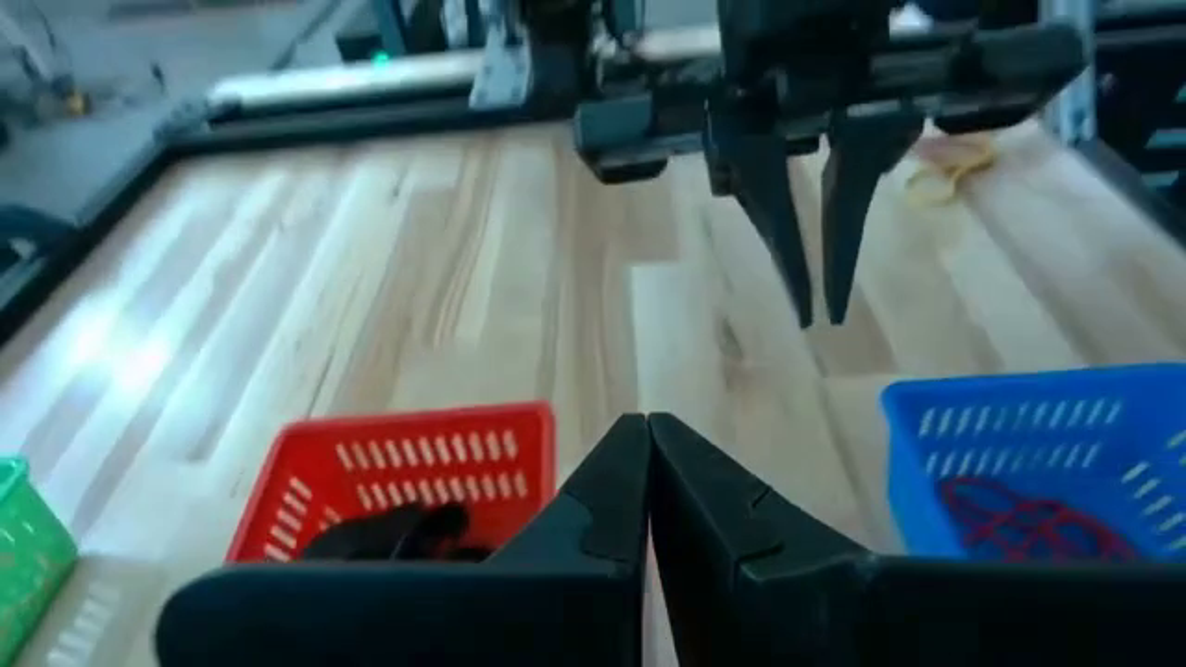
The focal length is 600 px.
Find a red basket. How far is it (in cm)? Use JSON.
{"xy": [353, 465], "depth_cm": 25.2}
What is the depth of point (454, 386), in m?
0.325
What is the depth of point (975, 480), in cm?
24.7
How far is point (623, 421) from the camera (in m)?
0.102
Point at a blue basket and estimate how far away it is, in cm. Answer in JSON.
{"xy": [1072, 434], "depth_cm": 23.4}
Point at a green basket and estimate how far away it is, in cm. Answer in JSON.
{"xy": [39, 553], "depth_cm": 25.3}
